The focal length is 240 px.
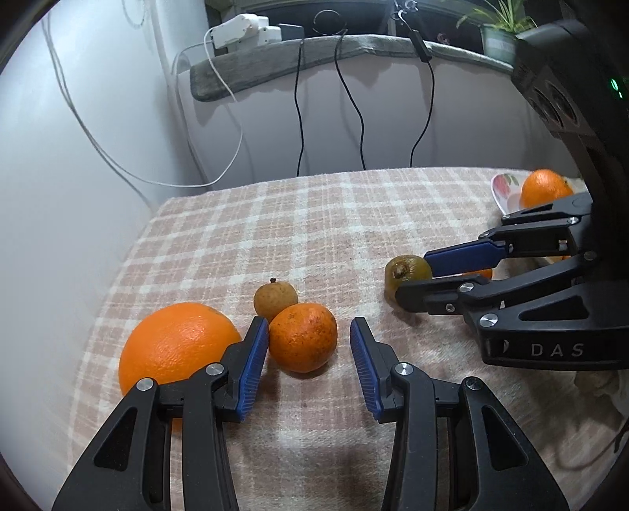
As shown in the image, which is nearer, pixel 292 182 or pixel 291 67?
pixel 292 182

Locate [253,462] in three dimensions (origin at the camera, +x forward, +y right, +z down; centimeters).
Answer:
(9.0, -2.9, 10.3)

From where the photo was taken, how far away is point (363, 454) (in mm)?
88

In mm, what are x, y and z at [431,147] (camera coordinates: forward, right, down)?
(421, 256, -239)

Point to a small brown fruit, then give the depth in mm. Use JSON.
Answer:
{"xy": [273, 300], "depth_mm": 141}

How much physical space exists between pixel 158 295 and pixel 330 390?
0.533 ft

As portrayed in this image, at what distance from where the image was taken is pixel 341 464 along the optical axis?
86mm

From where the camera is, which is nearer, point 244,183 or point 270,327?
point 270,327

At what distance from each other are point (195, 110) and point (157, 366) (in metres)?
0.450

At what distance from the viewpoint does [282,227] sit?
219 mm

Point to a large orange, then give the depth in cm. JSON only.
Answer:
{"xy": [178, 347], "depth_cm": 8.9}

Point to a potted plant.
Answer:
(503,27)

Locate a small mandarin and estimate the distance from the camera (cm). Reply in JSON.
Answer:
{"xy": [302, 337], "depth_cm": 11.1}

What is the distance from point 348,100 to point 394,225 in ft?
0.996

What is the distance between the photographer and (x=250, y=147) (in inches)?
16.63

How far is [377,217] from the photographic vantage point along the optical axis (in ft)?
0.699

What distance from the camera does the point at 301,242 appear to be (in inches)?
7.96

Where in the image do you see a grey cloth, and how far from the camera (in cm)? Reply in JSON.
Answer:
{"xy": [262, 64], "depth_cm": 30.1}

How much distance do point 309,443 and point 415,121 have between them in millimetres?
509

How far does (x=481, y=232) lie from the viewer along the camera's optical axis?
18.3cm

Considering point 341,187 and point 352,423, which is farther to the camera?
point 341,187

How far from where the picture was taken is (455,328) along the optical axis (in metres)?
0.129
